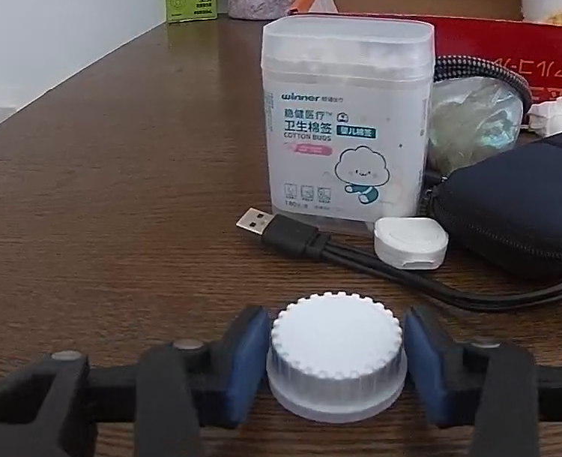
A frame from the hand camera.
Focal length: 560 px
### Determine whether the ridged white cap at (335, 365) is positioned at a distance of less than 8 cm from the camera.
No

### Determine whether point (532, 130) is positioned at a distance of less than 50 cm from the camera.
Yes

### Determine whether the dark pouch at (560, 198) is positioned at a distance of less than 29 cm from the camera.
Yes

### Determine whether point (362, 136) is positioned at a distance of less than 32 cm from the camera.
Yes

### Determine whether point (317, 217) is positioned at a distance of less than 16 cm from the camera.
No

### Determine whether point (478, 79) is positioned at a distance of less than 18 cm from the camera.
No

